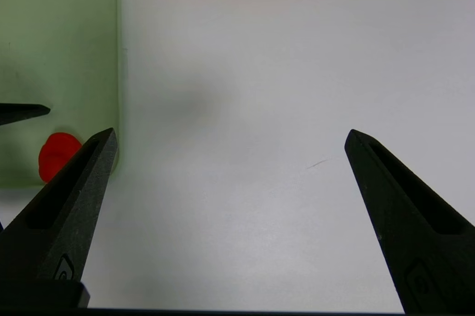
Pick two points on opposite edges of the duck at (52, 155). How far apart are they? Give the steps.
True size: about 4.4 cm
Opposite edges: (38, 171), (71, 135)
Size in the image = sqrt((71 - 38)^2 + (171 - 135)^2) = 49 px
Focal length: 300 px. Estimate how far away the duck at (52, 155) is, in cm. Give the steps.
Depth = focal length * true size / size in the image = 300 * 4.4 / 49 = 26.9 cm
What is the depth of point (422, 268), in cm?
6.9
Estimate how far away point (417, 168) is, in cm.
30.9
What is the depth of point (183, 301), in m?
0.309
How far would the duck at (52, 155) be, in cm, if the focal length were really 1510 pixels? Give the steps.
Depth = focal length * true size / size in the image = 1510 * 4.4 / 49 = 135.6 cm
